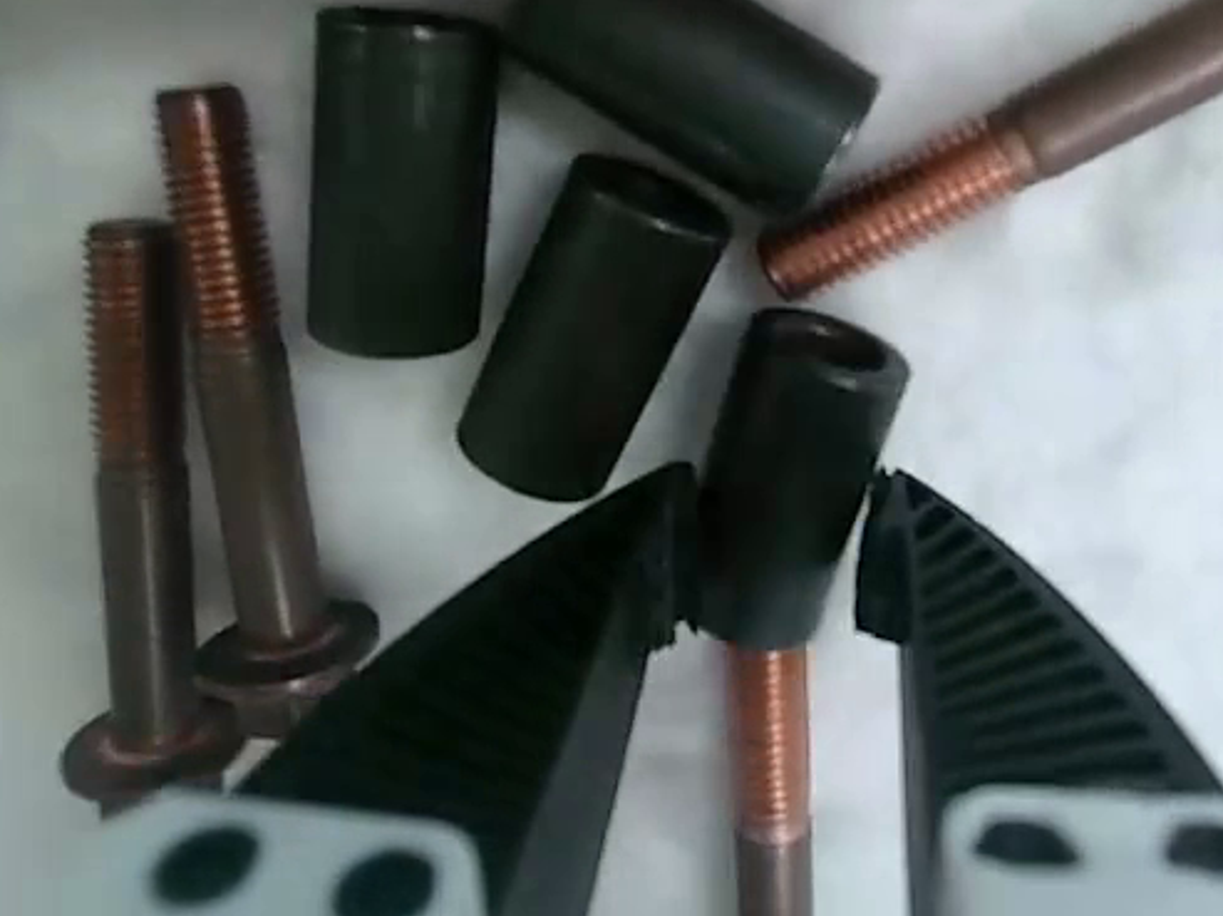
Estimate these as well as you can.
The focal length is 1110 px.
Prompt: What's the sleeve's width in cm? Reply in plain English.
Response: Around 1.7 centimetres across.

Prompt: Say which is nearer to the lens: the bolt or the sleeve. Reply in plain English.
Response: The sleeve is nearer the lens.

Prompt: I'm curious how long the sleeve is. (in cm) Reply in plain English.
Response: That's around 3.7 centimetres.

